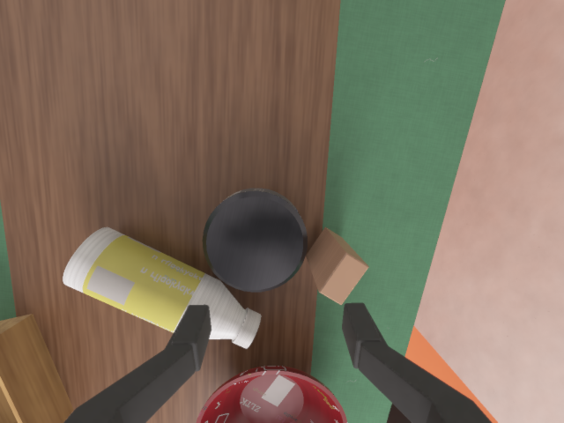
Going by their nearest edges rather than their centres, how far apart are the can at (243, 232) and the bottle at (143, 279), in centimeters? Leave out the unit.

0.6

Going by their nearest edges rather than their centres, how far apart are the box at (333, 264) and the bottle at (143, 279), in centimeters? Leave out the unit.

6.2

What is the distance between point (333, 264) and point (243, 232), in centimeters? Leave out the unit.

7.4

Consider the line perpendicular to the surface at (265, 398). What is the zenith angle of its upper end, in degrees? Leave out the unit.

0

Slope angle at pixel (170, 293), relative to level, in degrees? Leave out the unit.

32

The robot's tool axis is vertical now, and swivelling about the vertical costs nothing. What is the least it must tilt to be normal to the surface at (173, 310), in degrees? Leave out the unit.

8

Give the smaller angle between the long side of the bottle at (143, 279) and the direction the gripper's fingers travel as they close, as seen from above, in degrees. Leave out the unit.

29

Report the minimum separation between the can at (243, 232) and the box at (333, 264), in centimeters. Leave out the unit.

0.7

